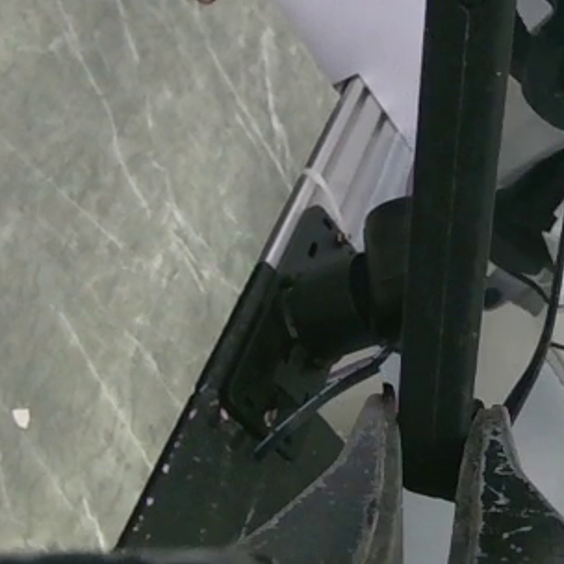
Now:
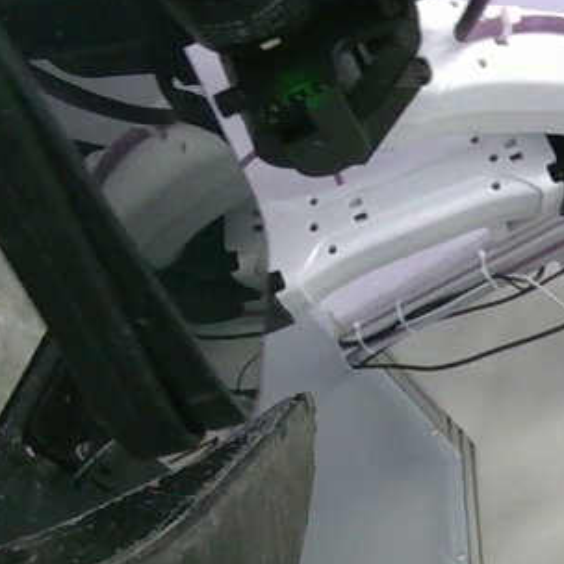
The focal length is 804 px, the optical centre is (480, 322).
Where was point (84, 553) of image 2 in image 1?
on the gripper
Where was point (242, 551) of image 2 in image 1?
on the gripper
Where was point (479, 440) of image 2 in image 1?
out of view
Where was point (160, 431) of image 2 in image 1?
moved
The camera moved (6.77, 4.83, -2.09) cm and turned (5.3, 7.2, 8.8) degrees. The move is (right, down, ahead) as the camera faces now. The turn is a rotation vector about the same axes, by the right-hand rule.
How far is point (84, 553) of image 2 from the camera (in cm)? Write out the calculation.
In image 1: it moves with the camera, so can't triangulate
Estimated depth: about 7.7 cm
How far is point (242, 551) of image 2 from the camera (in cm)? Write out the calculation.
In image 1: it moves with the camera, so can't triangulate
Estimated depth: about 10.2 cm
